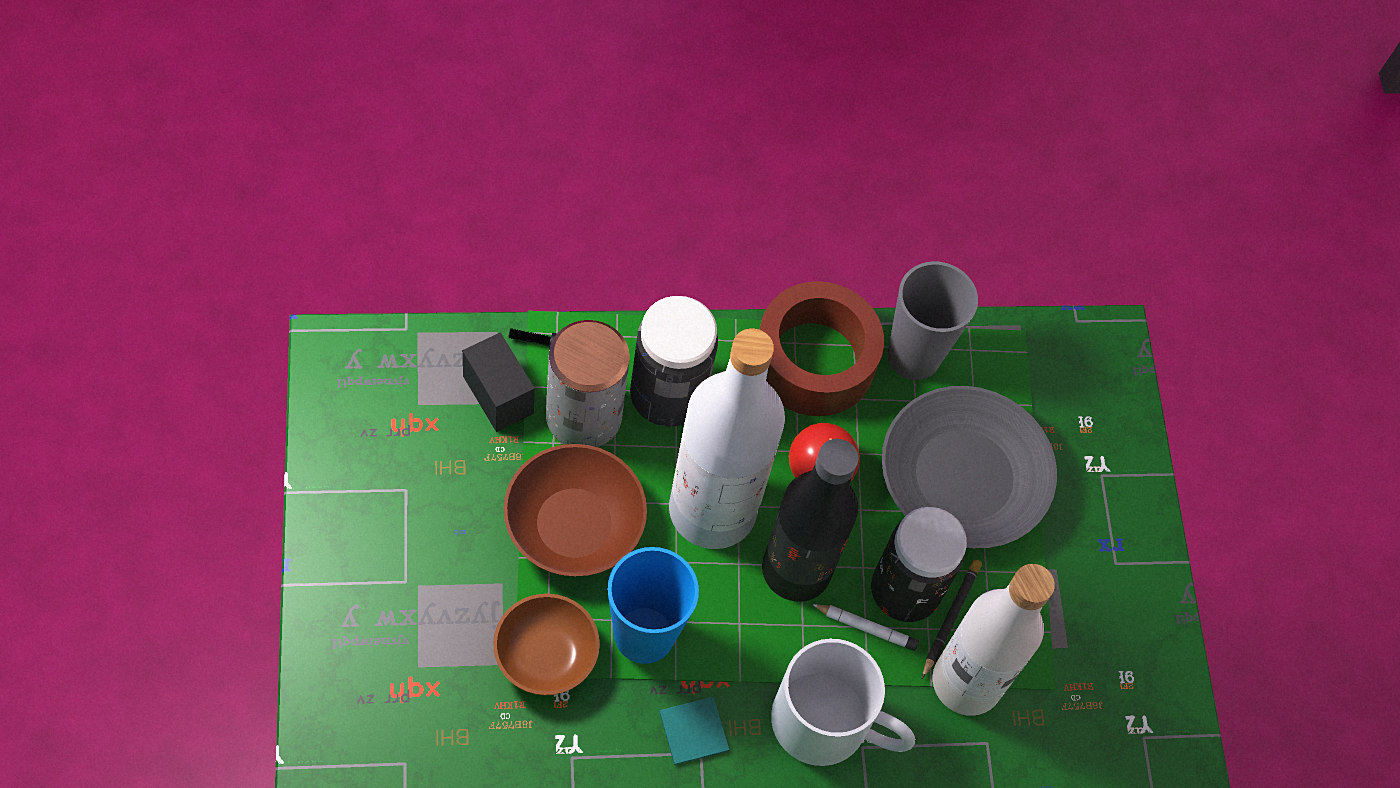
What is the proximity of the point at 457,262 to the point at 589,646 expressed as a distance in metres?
1.273

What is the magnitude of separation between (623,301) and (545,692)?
126.9 cm

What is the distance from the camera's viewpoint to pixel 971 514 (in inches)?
68.10

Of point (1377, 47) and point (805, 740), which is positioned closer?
point (805, 740)

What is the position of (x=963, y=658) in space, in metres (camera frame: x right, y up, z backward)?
(0.207, -0.207, -1.568)

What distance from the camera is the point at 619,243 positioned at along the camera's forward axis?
2857 millimetres

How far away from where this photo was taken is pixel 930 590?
161.2 centimetres

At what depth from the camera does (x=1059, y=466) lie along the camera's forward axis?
1.765 metres

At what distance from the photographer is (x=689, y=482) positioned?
160.6cm

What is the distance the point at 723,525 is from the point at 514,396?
0.209 meters

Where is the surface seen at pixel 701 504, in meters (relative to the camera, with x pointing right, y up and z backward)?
(0.001, -0.090, -1.622)

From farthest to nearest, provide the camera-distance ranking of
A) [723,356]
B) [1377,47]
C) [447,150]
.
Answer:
[1377,47]
[447,150]
[723,356]

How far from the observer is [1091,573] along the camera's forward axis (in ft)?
5.651

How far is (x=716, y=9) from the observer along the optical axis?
305.3cm

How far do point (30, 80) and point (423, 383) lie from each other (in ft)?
4.674

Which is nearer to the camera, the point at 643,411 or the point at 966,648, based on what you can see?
the point at 966,648

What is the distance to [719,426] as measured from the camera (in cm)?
151.5

